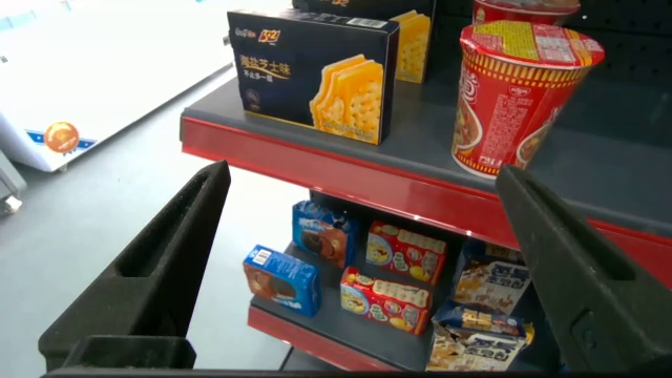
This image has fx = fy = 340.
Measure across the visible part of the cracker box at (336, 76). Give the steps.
Actual span ≈ 13.9 cm
Edge pixels: (236, 64), (393, 83)
Span in pixels = √((393 − 236)² + (83 − 64)²) = 158 px
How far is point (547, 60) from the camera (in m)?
0.202
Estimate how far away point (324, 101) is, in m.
0.290
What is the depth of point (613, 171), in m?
0.280
